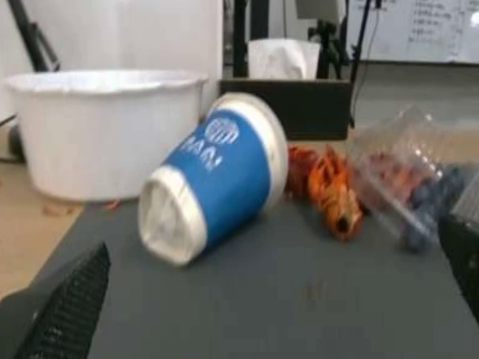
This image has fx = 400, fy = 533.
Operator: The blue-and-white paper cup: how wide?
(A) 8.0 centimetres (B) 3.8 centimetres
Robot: (A)
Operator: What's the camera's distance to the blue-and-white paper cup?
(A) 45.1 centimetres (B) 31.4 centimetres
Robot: (B)
